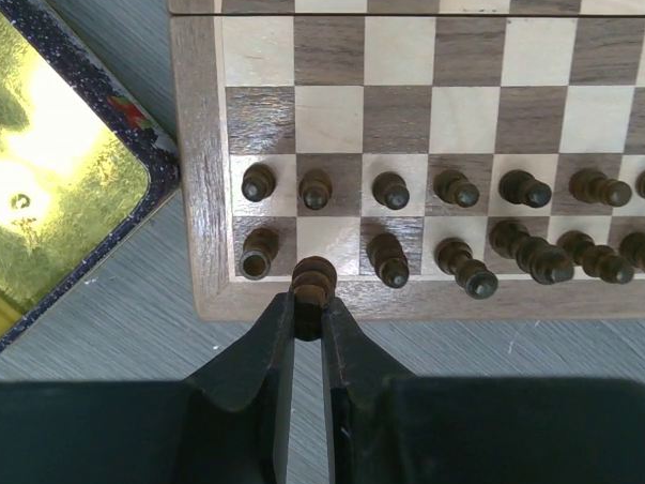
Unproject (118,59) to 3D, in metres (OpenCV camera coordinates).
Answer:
(-0.099, -0.089, 0.223)

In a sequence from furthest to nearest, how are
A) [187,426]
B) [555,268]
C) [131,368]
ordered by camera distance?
[131,368] > [555,268] > [187,426]

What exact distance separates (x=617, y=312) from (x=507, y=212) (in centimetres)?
8.3

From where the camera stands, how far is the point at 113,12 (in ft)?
0.713

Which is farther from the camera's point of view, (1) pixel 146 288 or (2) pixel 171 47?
(1) pixel 146 288

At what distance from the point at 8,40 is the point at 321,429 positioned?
0.266m

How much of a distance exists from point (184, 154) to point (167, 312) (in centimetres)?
9.6

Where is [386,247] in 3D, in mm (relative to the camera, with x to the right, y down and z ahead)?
(29, 3, 207)

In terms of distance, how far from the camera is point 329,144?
0.212m

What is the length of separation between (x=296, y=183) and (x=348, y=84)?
5.0cm

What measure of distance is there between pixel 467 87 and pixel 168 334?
20.3 cm

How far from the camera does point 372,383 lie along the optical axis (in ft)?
0.252

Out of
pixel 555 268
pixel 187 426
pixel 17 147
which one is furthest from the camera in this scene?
pixel 17 147

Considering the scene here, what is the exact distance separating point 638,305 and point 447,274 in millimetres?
102

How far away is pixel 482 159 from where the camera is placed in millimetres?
216

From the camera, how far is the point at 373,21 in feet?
0.651

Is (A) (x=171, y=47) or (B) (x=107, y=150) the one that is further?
(B) (x=107, y=150)

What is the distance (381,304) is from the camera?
0.235 meters

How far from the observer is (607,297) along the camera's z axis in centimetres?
23.7

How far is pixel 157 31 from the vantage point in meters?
0.220

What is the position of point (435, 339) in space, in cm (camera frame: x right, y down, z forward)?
(6.6, 5.7, 26.8)

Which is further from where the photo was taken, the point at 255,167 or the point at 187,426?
the point at 255,167

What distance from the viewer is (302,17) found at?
0.197m
